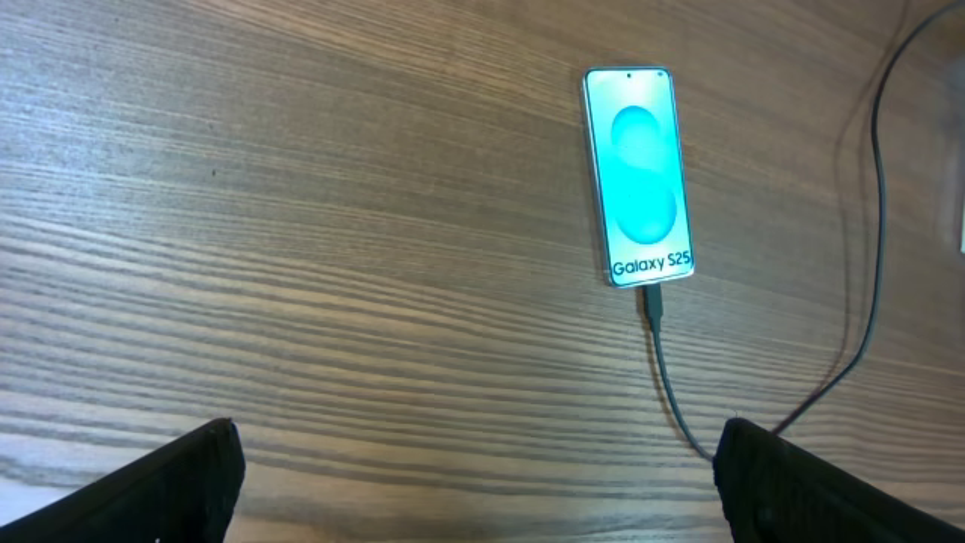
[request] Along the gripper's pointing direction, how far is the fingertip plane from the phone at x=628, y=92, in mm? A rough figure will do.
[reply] Roughly 277 mm ahead of the tips.
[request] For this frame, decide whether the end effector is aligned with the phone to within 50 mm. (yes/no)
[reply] no
